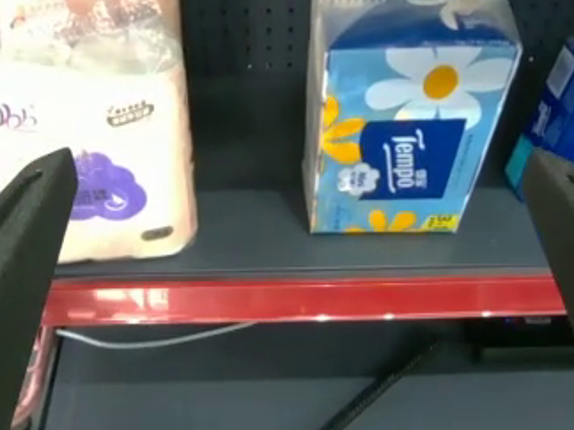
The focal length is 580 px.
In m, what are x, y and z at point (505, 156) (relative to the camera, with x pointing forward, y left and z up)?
(0.612, -0.222, 0.060)

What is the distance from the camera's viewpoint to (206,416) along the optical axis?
2.720ft

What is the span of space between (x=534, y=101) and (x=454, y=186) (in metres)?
0.239

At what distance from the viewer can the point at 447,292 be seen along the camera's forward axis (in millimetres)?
519

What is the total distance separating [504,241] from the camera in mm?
540

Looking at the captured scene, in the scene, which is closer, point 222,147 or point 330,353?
point 222,147

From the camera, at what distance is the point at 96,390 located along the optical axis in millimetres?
845

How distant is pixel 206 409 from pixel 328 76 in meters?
0.586

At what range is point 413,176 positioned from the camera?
0.480 metres

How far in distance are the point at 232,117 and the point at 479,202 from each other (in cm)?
26.5

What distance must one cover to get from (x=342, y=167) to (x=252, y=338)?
0.495 meters

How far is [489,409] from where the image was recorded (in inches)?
33.31

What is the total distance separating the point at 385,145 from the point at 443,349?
53.3cm

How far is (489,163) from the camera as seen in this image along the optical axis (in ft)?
1.979

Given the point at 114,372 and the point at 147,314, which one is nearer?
the point at 147,314

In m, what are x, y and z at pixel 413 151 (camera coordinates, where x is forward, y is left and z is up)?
(0.460, -0.097, 0.050)

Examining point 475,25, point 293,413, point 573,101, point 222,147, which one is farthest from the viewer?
point 293,413

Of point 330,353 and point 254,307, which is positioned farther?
point 330,353

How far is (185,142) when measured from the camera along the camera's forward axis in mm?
450

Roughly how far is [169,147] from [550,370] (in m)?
0.704

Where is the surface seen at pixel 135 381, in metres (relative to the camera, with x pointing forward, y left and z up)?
(0.854, 0.222, -0.243)

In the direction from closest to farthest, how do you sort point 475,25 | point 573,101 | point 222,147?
point 475,25, point 573,101, point 222,147

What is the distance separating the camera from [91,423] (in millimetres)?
817
